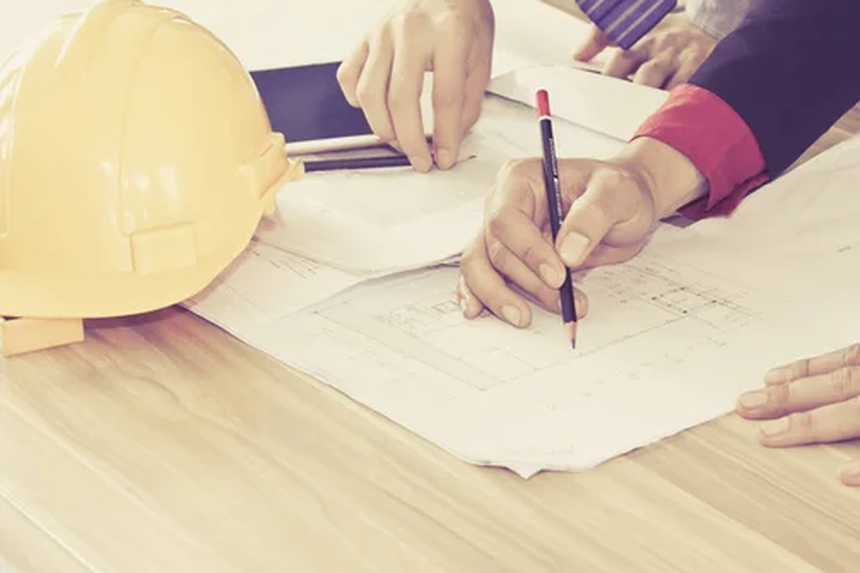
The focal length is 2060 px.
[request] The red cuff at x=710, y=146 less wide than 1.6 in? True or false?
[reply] false
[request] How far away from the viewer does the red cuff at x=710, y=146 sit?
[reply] 1374 mm
